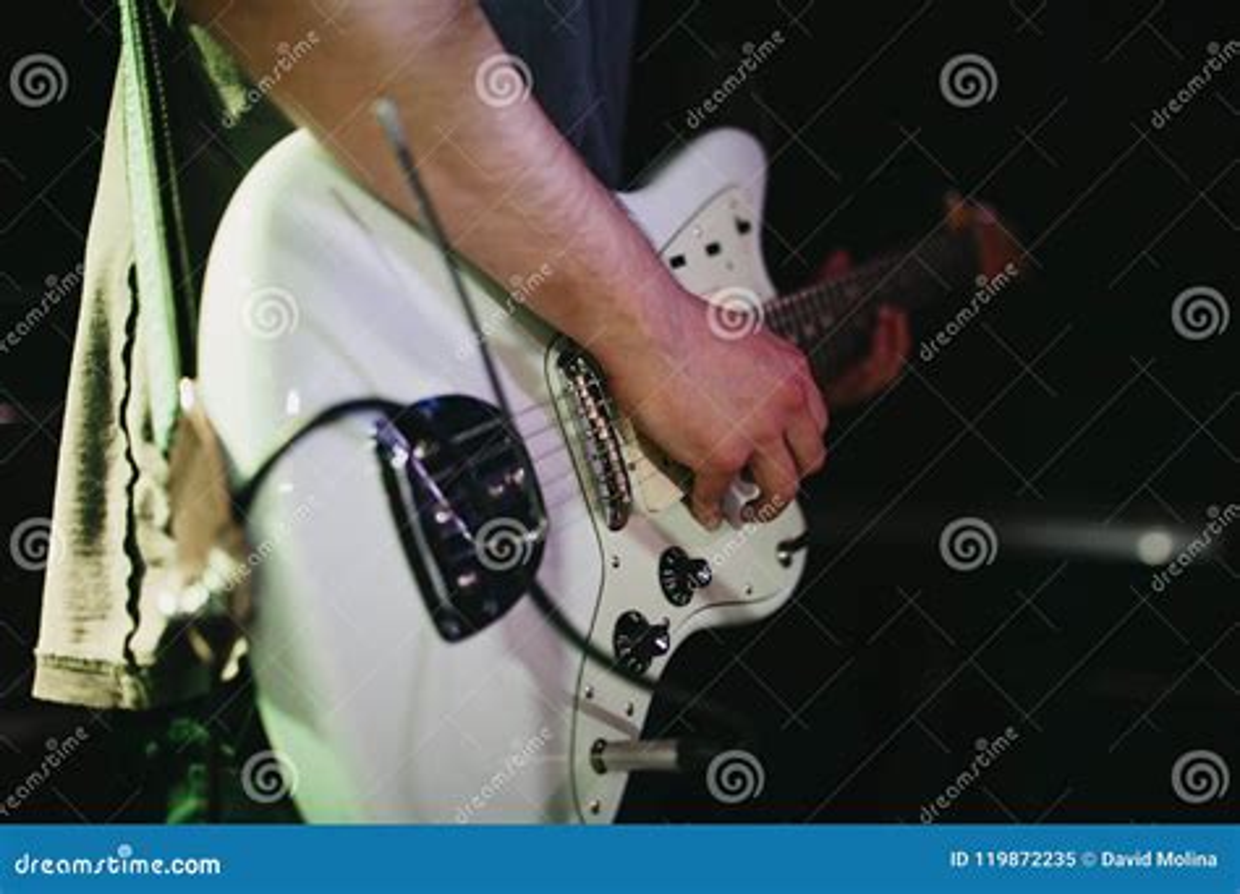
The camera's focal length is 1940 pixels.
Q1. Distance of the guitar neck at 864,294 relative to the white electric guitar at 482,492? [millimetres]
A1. 504

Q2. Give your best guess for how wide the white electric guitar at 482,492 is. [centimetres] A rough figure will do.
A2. 36

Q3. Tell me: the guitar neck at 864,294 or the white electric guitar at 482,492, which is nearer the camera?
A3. white electric guitar

